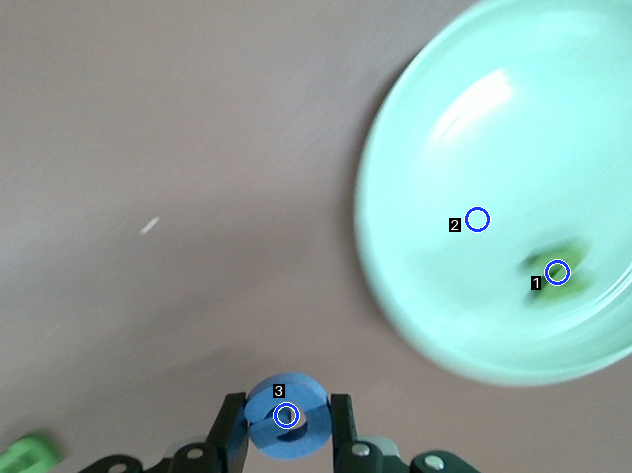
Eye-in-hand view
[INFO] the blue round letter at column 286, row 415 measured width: 29 mm.
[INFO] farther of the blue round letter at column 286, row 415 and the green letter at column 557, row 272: The green letter.
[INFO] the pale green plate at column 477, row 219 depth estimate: 232 mm.
